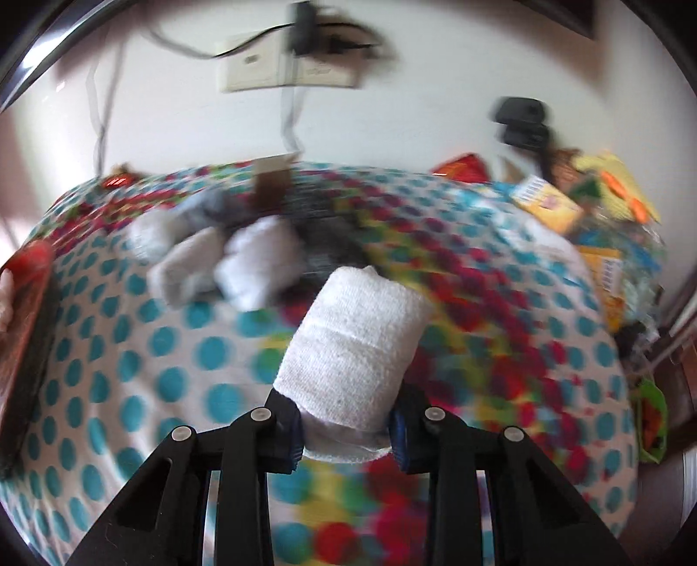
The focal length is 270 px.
What distance is there between pixel (491, 139) and pixel (298, 335)? In cm, please. about 41.1 centimeters
quick q: pixel (128, 197) under 10 centimeters from the cam? no
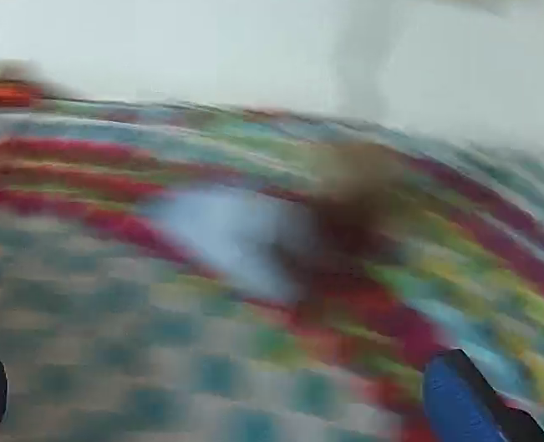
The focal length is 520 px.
What distance is there between pixel (327, 257) and pixel (328, 221)? In cm, please. about 2.8 centimeters
quick q: pixel (399, 373) under 51 centimeters from the cam? yes
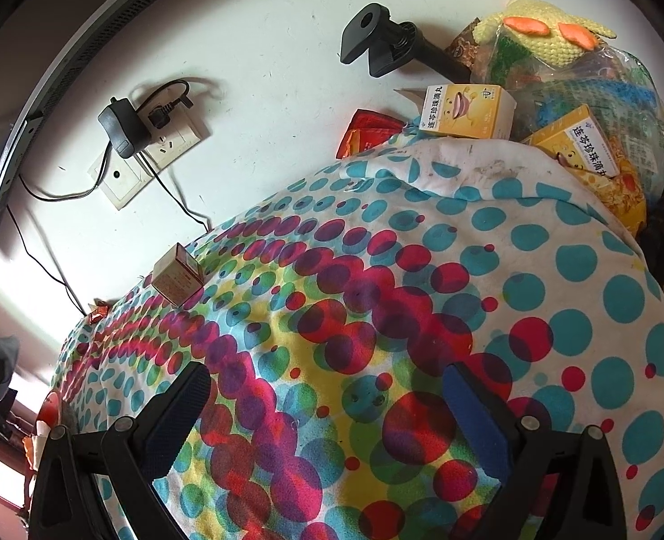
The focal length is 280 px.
What distance is there between pixel (431, 230) and pixel (376, 115)? In cm, please. about 20.3 centimeters
quick q: pixel (174, 223) under 20 centimeters from the cam? no
